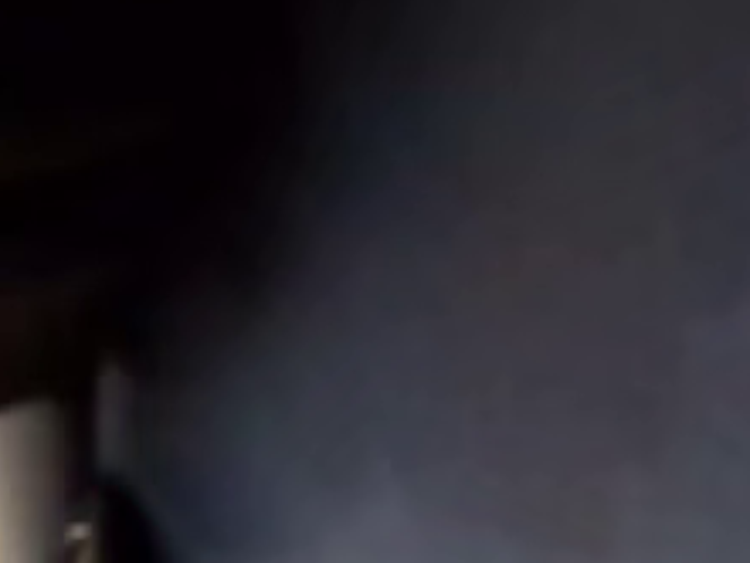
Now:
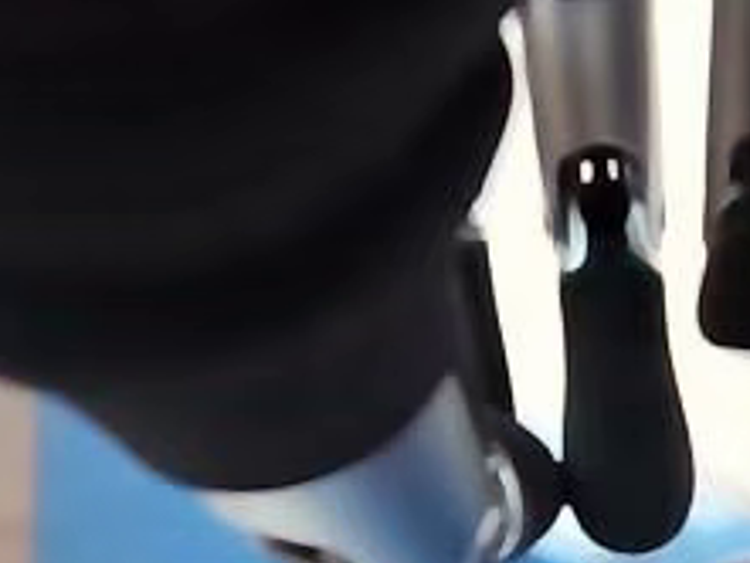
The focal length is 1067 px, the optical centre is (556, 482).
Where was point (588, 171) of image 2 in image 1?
moved
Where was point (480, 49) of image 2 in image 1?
on the gripper
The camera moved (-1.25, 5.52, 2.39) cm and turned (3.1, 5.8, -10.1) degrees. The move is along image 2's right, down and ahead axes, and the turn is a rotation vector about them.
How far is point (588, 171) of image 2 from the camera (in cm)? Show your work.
In image 1: it moved, so can't triangulate
Estimated depth ≈ 14.6 cm
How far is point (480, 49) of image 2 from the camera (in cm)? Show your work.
In image 1: it moves with the camera, so can't triangulate
Estimated depth ≈ 6.0 cm
